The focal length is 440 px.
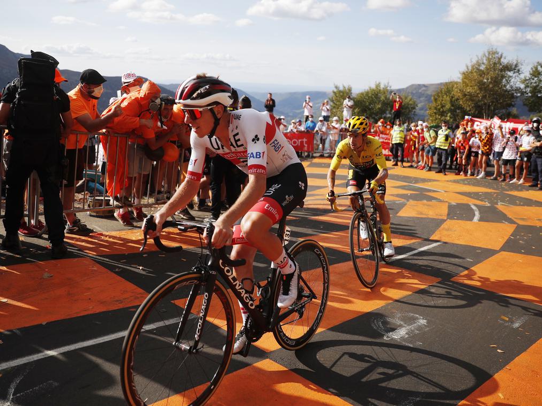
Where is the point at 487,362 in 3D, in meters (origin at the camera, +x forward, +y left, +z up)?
(3.99, -1.93, -1.42)

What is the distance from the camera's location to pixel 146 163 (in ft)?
24.5

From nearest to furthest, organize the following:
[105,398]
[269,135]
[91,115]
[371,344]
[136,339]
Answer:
1. [136,339]
2. [105,398]
3. [269,135]
4. [371,344]
5. [91,115]

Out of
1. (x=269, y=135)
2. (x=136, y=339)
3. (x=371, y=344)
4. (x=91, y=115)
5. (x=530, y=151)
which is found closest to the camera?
(x=136, y=339)

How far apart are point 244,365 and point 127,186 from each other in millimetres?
4837

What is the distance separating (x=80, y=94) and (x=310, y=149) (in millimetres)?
17584

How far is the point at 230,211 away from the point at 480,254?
6.37 metres

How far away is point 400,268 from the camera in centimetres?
670

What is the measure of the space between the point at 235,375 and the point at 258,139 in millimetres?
1842

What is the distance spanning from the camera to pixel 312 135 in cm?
2327

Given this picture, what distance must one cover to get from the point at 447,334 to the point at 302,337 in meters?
1.62

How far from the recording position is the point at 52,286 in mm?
4737

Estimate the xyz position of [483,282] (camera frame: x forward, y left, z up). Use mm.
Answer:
(6265, -2969, -1115)

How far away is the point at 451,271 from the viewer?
262 inches

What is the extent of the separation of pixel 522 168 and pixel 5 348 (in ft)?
69.3

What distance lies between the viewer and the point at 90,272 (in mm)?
5293

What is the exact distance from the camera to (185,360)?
120 inches

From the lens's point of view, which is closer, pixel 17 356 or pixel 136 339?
pixel 136 339

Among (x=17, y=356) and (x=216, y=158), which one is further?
(x=216, y=158)

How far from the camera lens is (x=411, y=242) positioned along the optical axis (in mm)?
8251

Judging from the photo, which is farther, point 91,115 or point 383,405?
point 91,115

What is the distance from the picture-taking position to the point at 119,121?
22.5ft

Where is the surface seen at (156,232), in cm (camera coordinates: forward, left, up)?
(259, 68, -17)
